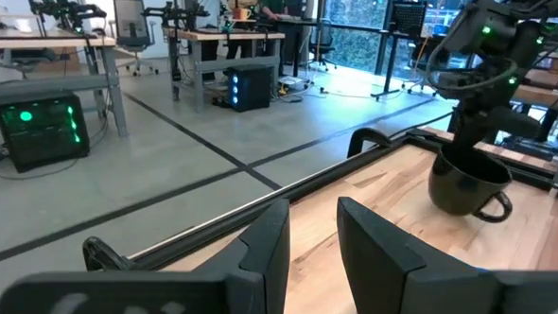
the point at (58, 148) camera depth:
2.37 metres
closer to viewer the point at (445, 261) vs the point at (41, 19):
the point at (445, 261)
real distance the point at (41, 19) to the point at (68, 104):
0.79 metres
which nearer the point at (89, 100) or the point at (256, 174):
the point at (256, 174)
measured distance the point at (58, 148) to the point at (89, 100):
0.88 metres
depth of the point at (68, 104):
2.33 metres
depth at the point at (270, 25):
4.08 metres
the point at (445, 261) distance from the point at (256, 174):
2.34 metres
